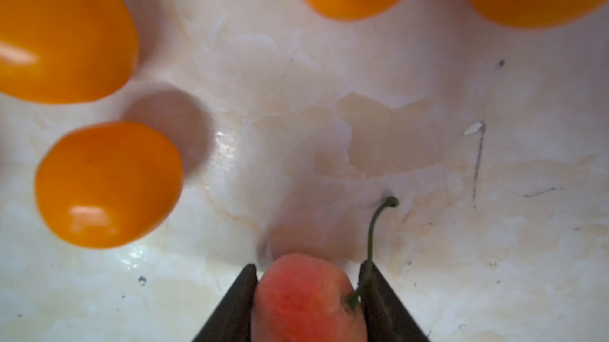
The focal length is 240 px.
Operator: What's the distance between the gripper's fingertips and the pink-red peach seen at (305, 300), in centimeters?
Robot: The pink-red peach seen at (305, 300) is 2.2 cm away.
